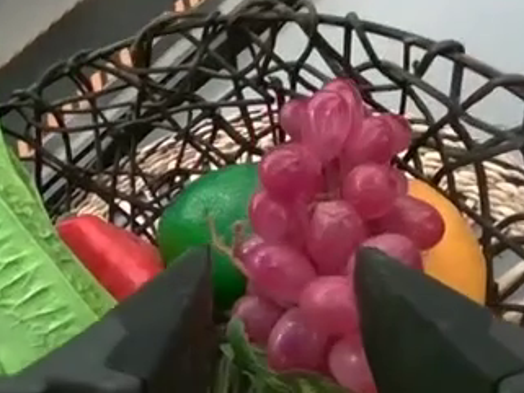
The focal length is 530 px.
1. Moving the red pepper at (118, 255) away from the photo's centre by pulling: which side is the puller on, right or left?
left
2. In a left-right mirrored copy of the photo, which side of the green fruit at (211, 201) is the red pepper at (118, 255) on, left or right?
right
